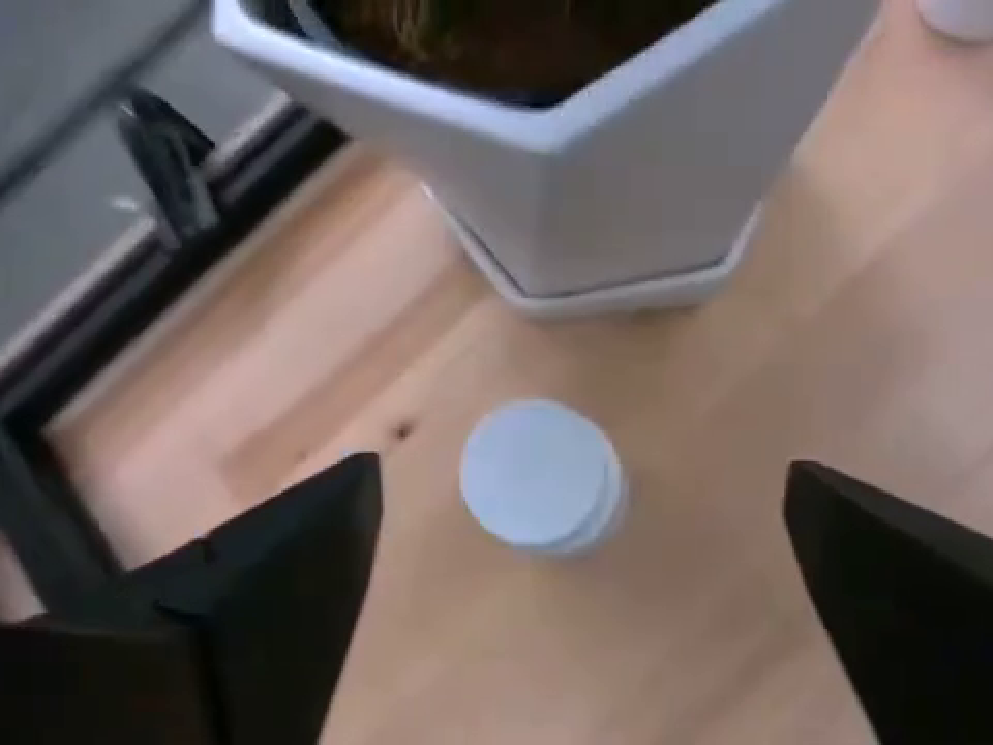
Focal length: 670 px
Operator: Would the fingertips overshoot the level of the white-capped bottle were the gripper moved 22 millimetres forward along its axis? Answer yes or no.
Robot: no
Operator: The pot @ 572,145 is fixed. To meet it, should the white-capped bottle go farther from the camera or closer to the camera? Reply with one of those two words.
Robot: closer
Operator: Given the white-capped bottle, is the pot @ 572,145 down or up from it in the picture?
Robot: up
